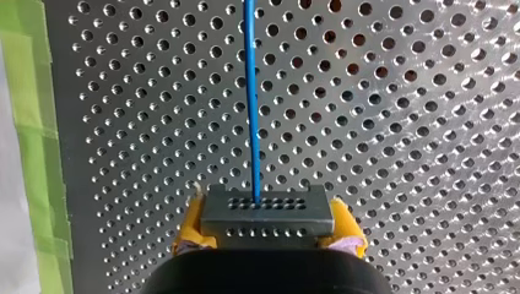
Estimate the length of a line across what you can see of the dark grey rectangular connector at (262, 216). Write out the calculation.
True size ≈ 4.1 cm
Edge pixels: (201, 216), (331, 216)
Size in the image = 331 - 201 = 130 px
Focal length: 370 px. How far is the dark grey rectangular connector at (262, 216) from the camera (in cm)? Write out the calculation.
Depth = focal length · true size / size in the image = 370 · 4.1 / 130 = 11.7 cm
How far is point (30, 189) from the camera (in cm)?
36.2
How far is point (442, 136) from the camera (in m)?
0.279
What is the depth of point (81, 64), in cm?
29.3
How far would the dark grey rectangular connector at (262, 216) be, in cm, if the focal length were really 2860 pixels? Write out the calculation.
Depth = focal length · true size / size in the image = 2860 · 4.1 / 130 = 90.2 cm
